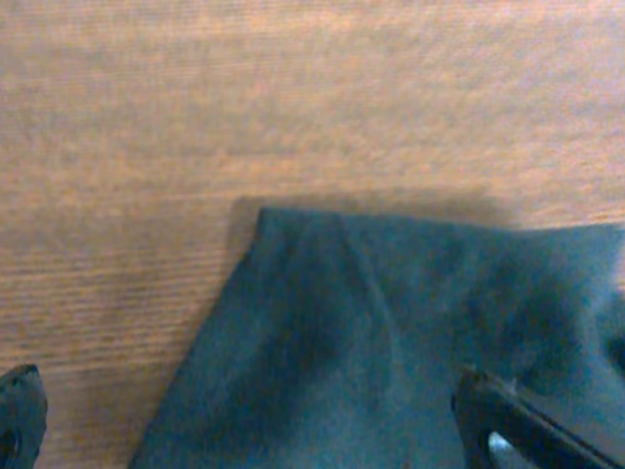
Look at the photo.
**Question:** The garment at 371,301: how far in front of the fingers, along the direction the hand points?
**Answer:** 4.4 centimeters forward.

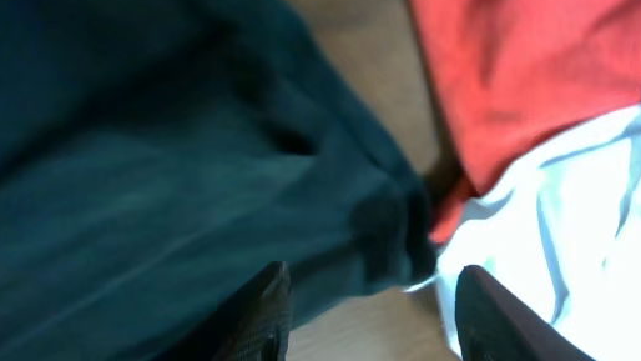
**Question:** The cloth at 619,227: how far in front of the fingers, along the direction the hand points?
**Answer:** 6.5 centimeters forward.

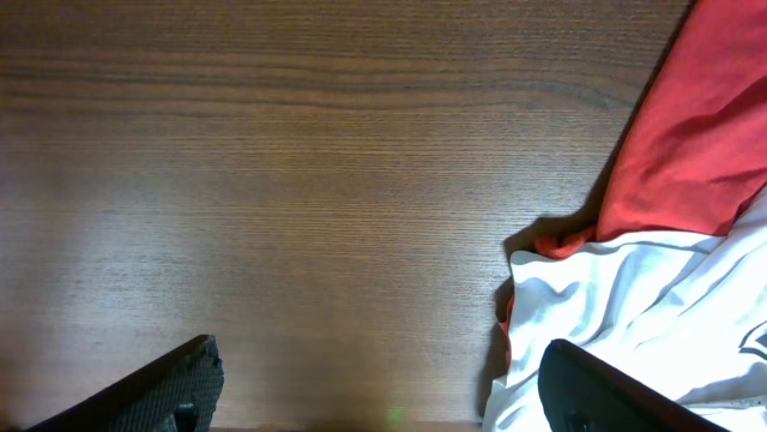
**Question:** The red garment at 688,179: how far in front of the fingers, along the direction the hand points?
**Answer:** 14.5 centimeters forward.

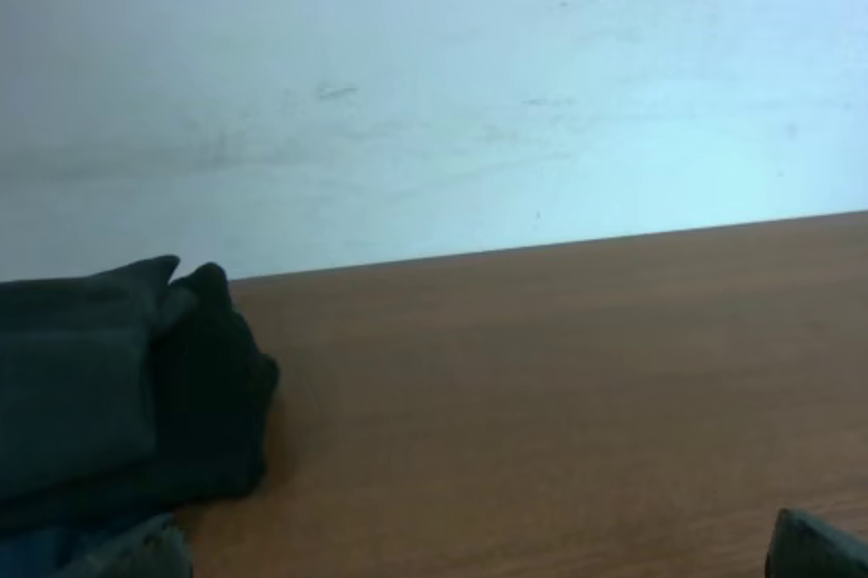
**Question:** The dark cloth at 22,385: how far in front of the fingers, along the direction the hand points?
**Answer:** 16.5 centimeters forward.

